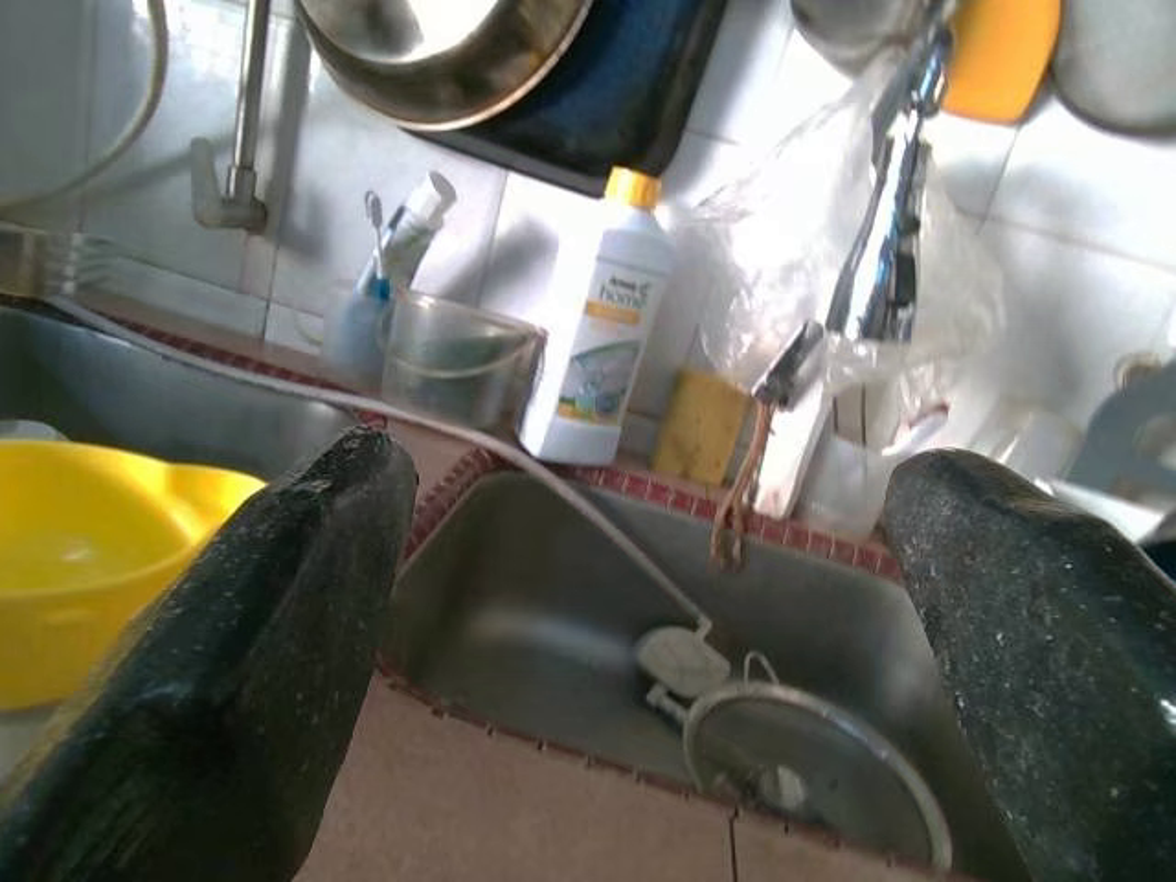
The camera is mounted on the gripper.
The bowl at (460, 362) — how wide is it in reality?
[A] 0.115 metres
[B] 0.031 metres
[C] 0.075 metres
[D] 0.048 metres
A
